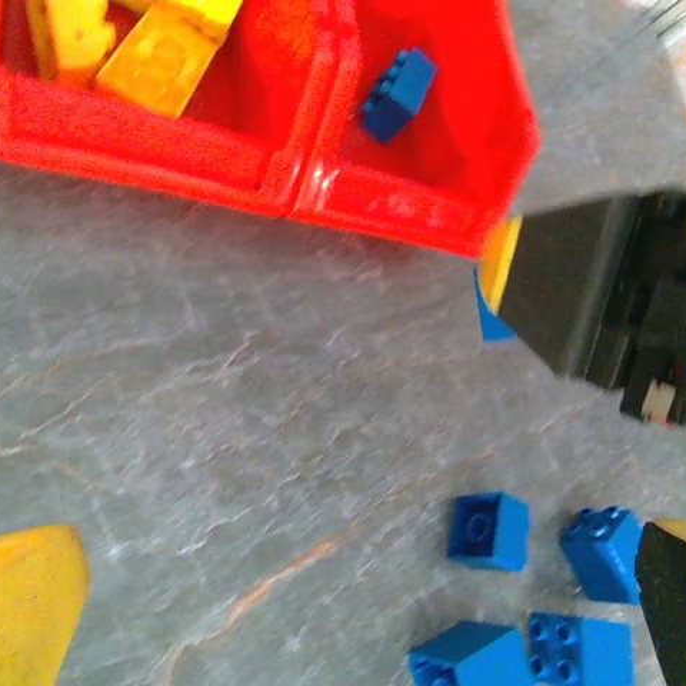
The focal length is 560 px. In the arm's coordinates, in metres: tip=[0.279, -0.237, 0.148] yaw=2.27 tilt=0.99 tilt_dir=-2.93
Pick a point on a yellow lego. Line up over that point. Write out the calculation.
Yellow lego: pixel (159, 65)
Where the gripper would land: (139, 561)
Offset right in the image ≈ -0.027 m, ignoring height (the point only appears right of the landing spot because of the viewpoint)
Offset up in the image ≈ 0.192 m
Image right, in the arm's axes = (cos(yaw), sin(yaw)) = (cos(2.27), sin(2.27)) = (-0.644, 0.765)
Image up, in the arm's axes = (-sin(yaw), cos(yaw)) = (-0.765, -0.644)
Move = offset right × image right + offset up × image up = -0.027 × (-0.644, 0.765) + 0.192 × (-0.765, -0.644) = (-0.129, -0.144) m
New position = tip + move = (0.279, -0.237) + (-0.129, -0.144) = (0.150, -0.381) m
Distance to move = √((-0.129)² + (-0.144)²) = 0.193 m
Already lined up (within 0.02 m)? 0.193 ≥ 0.02, so no
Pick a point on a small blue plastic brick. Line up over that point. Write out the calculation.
Small blue plastic brick: pixel (600, 542)
Where the gripper would land: (139, 561)
Offset right in the image ≈ 0.226 m
Offset up in the image ≈ 0.010 m
Image right, in the arm's axes = (cos(yaw), sin(yaw)) = (cos(2.27), sin(2.27)) = (-0.644, 0.765)
Image up, in the arm's axes = (-sin(yaw), cos(yaw)) = (-0.765, -0.644)
Move = offset right × image right + offset up × image up = 0.226 × (-0.644, 0.765) + 0.010 × (-0.765, -0.644) = (-0.153, 0.166) m
New position = tip + move = (0.279, -0.237) + (-0.153, 0.166) = (0.126, -0.071) m
Distance to move = √((-0.153)² + 0.166²) = 0.226 m
Already lined up (within 0.02 m)? 0.226 ≥ 0.02, so no
